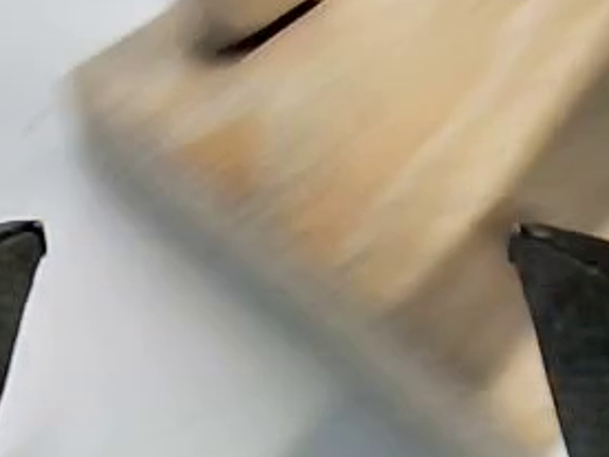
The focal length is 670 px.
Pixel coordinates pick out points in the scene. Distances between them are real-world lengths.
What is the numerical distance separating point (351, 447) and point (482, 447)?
0.077ft

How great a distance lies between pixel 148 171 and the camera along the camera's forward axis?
157 mm

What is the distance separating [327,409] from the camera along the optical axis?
0.440 ft

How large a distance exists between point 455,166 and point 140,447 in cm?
8.1

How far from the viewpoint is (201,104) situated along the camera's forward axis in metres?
0.155

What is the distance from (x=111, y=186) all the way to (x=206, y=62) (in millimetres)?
39

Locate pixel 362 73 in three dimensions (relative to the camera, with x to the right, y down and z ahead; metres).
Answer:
(0.014, -0.037, 0.158)

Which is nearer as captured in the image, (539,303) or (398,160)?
(539,303)

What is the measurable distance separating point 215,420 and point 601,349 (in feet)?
0.258

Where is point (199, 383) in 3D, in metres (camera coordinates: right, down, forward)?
(-0.021, 0.031, 0.137)

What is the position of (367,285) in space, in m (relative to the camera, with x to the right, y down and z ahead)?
(0.012, 0.011, 0.128)

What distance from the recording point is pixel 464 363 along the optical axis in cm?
11.9

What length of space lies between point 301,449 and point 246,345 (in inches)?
0.91

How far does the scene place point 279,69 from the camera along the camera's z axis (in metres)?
0.160

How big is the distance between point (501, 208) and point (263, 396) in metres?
0.059

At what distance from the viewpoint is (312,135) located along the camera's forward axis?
144mm

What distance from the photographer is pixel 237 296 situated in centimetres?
14.6

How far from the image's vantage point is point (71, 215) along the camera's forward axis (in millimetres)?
159

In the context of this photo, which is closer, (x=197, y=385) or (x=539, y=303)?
(x=539, y=303)

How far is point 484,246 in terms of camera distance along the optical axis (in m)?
0.121
